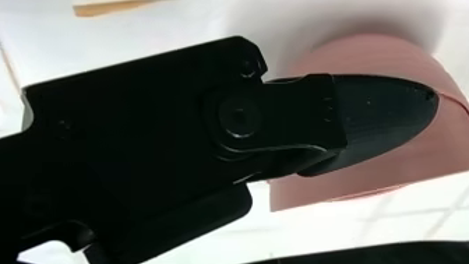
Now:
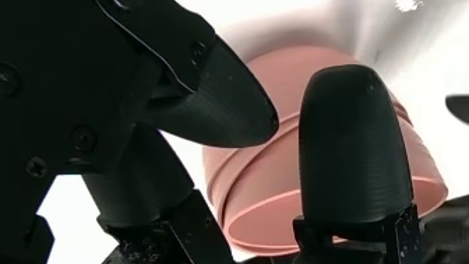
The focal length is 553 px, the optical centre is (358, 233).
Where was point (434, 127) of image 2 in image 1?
out of view
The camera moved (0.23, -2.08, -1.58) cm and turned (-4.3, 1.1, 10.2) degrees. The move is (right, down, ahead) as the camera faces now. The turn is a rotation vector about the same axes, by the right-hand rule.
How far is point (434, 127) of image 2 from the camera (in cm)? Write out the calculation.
In image 1: out of view, so can't triangulate
Estimated depth ~ 50.2 cm
